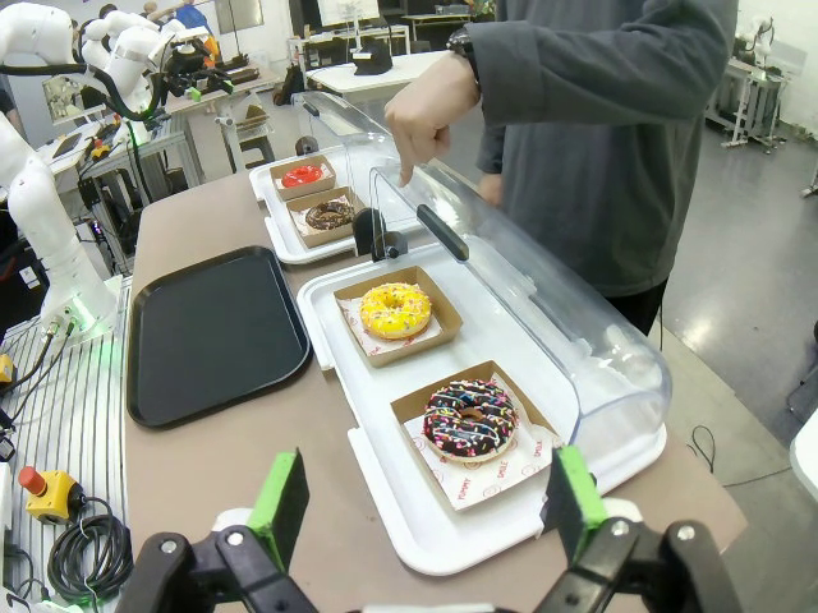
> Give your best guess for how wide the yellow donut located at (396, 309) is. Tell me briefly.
To fit around the yellow donut located at (396, 309), the fingers should spread 3.5 inches.
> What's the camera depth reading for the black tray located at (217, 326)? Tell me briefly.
The black tray located at (217, 326) has a depth from the camera of 25.3 inches.
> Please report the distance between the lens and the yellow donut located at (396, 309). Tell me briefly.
The range from the camera to the yellow donut located at (396, 309) is 22.9 inches.
